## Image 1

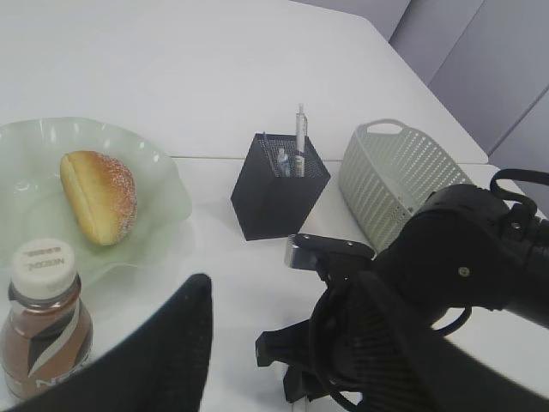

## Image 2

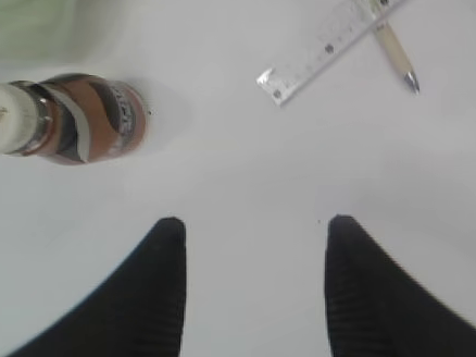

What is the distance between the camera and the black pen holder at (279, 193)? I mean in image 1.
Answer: That's 45.3 cm.
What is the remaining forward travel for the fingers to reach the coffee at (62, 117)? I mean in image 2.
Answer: About 15.4 cm, forward only.
